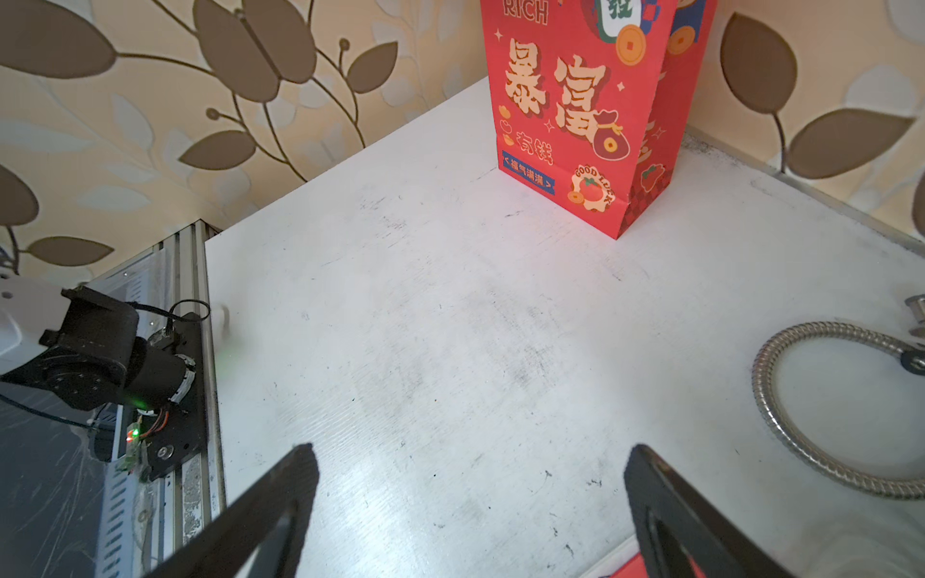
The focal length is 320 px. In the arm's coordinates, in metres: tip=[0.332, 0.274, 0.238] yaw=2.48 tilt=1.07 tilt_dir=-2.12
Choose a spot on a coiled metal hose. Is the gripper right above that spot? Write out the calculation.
Coiled metal hose: at (795, 334)
Where the gripper would land: (521, 500)
Error right in the picture ≈ 0.252 m
Error up in the picture ≈ 0.118 m
Picture right, in the arm's axes = (cos(yaw), sin(yaw)) = (cos(2.48), sin(2.48)) = (-0.789, 0.614)
Picture up, in the arm's axes = (-sin(yaw), cos(yaw)) = (-0.614, -0.789)
Move = error right * picture right + error up * picture up = 0.252 * (-0.789, 0.614) + 0.118 * (-0.614, -0.789) = (-0.271, 0.062) m
Goal = tip + move = (0.332, 0.274) + (-0.271, 0.062) = (0.061, 0.336) m
Length of the move = sqrt((-0.271)^2 + 0.062^2) = 0.278 m
Lined up (within 0.02 m)? 0.278 >= 0.02, so no
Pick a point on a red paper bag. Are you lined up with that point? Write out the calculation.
Red paper bag: at (592, 65)
Where the gripper would land: (521, 500)
Error right in the picture ≈ 0.095 m
Error up in the picture ≈ 0.295 m
Picture right, in the arm's axes = (cos(yaw), sin(yaw)) = (cos(2.48), sin(2.48)) = (-0.789, 0.614)
Picture up, in the arm's axes = (-sin(yaw), cos(yaw)) = (-0.614, -0.789)
Move = error right * picture right + error up * picture up = 0.095 * (-0.789, 0.614) + 0.295 * (-0.614, -0.789) = (-0.256, -0.174) m
Goal = tip + move = (0.332, 0.274) + (-0.256, -0.174) = (0.076, 0.100) m
Length of the move = sqrt((-0.256)^2 + (-0.174)^2) = 0.310 m
Lined up (within 0.02 m)? 0.310 >= 0.02, so no
